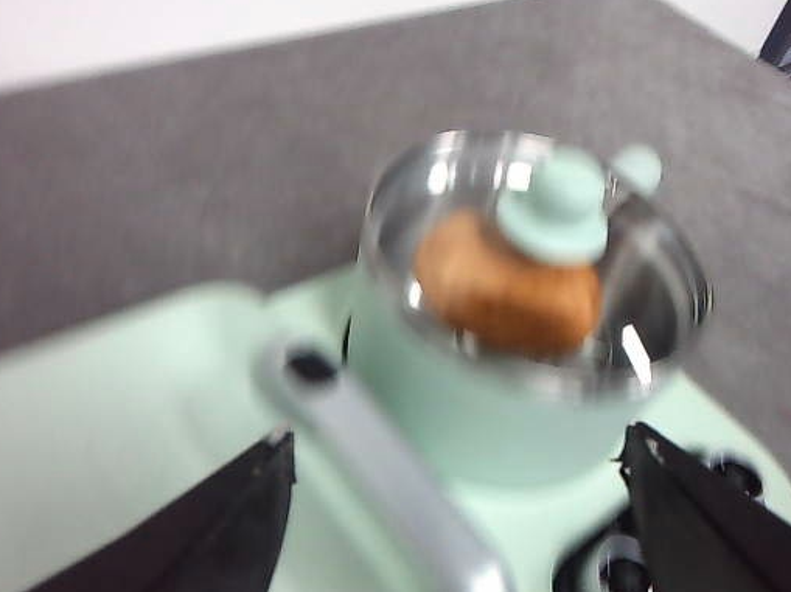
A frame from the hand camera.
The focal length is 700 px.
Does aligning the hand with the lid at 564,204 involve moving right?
yes

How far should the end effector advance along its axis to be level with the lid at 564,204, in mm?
171 mm along the approach axis.

